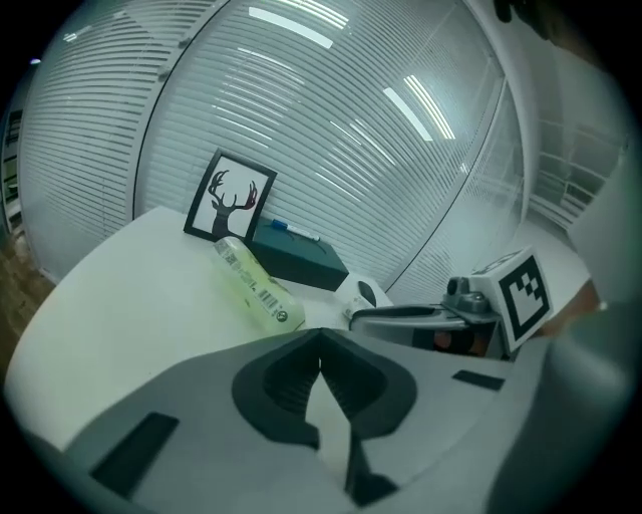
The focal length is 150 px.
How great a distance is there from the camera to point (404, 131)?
1.142 feet

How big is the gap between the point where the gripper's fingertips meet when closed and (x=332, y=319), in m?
0.19

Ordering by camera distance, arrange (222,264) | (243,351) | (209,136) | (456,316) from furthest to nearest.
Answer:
(209,136)
(222,264)
(456,316)
(243,351)

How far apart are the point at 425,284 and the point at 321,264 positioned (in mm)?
902

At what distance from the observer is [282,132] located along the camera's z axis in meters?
0.29

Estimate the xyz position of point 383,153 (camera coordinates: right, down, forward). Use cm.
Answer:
(18.7, -31.0, 37.7)

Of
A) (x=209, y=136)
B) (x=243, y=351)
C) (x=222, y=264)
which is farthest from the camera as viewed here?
(x=209, y=136)

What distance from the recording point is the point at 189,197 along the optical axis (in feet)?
0.93

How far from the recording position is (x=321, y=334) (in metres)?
0.10

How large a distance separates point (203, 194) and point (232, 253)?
0.17 m

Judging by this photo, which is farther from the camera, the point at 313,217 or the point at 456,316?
the point at 313,217

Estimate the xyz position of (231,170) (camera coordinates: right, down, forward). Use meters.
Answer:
(-0.187, -0.182, 0.262)

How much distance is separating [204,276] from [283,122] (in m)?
0.36

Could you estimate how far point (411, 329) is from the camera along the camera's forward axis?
106mm

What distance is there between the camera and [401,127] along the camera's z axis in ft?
1.12

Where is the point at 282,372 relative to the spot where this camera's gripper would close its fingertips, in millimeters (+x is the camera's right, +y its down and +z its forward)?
(-27, 4, -48)

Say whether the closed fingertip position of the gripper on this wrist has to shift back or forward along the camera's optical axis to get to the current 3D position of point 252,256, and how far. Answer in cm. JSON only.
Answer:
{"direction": "forward", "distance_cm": 11.0}

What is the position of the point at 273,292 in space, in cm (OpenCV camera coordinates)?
(-6.1, 4.5, 18.5)

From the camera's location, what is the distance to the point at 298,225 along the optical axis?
42.7 cm

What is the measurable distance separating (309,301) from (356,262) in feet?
1.08

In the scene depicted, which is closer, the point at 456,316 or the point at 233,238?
the point at 456,316

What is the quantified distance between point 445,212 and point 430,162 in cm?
26.2

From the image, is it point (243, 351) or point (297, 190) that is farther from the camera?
point (297, 190)

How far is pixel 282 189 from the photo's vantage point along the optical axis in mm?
362

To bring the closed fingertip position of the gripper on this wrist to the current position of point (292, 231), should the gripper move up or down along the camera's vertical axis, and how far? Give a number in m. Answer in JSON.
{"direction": "up", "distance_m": 0.117}

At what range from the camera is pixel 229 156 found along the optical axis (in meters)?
0.25

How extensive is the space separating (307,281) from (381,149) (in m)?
0.43
